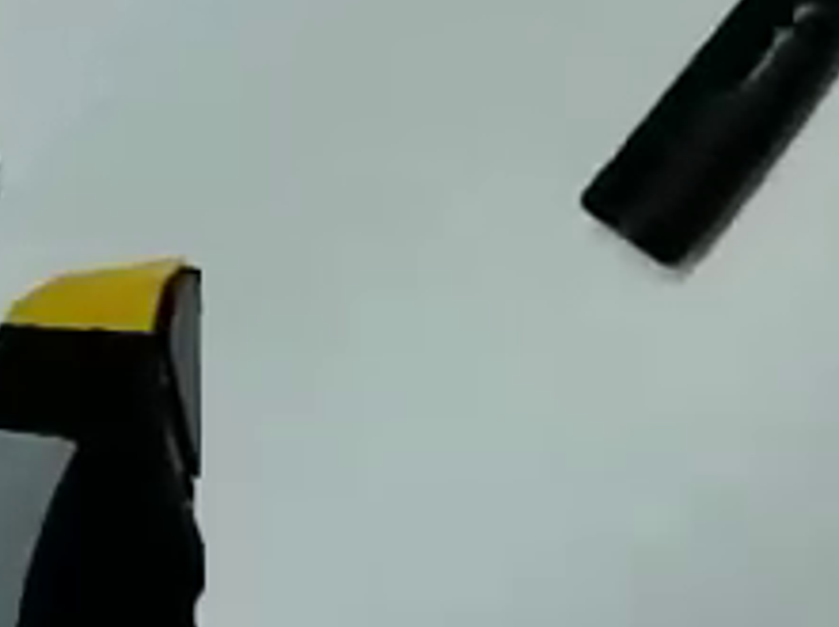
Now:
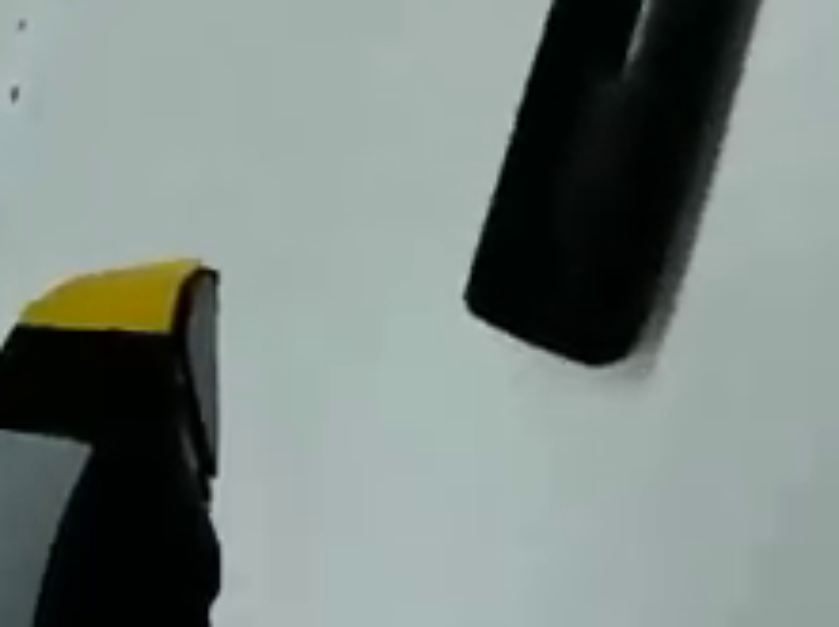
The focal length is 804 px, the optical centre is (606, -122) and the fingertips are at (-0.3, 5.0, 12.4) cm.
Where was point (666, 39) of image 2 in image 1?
[774, 79]
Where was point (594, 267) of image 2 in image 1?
[683, 198]
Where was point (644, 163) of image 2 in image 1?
[736, 145]
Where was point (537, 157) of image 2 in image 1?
[665, 122]
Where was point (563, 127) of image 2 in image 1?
[692, 109]
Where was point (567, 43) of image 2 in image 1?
[711, 62]
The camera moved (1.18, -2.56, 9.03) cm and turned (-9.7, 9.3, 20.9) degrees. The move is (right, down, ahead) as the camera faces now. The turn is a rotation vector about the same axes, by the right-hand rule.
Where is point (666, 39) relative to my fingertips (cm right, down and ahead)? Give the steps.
Same point in image 1: (774, 79)
Lens distortion: small
Corrected for the turn = (774, 79) rotated by (9.7, -9.3, -20.9) degrees = (675, -108)
Disparity in y = -108 - 39 = -147 px
Pixels from centre = -108 - (-122) = 14 px
Depth = (focal length × move down - pixels from centre × move ahead) / disparity = (804 × (-2.56) - 14 × 9.03) / (-147) = (-2058.24 - 126.42) / (-147) = -2184.66 / (-147) = 14.9 cm
Right of the camera = (x - centre x) × depth / focal length = (666 - 606) × 14.9 / 804 = 1.1 cm
Down from the camera = (y - centre y) × depth / focal length = (39 - (-122)) × 14.9 / 804 = 3.0 cm
Offset = (right, down, depth) - fingertips = (1.1, 3.0, 14.9) - (-0.3, 5.0, 12.4) = (1.4, -2.0, 2.5) cm
Between the fingers? no
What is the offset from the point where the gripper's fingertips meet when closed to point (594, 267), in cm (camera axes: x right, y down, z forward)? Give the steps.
Same point in image 1: (683, 198)
Lens distortion: large, but it mostly cancels out here
Corrected for the turn = (683, 198) rotated by (9.7, -9.3, -20.9) degrees = (633, 27)
Disparity in y = 27 - 267 = -240 px
Pixels from centre = 27 - (-122) = 149 px
Depth = (focal length × move down - pixels from centre × move ahead) / disparity = (804 × (-2.56) - 149 × 9.03) / (-240) = (-2058.24 - 1345.47) / (-240) = -3403.71 / (-240) = 14.2 cm
Right of the camera ≈ -0.2 cm
Down from the camera ≈ 7.5 cm
Offset = (right, down, depth) - fingertips = (-0.2, 7.5, 14.2) - (-0.3, 5.0, 12.4) = (0.1, 2.5, 1.8) cm
Between the fingers? no
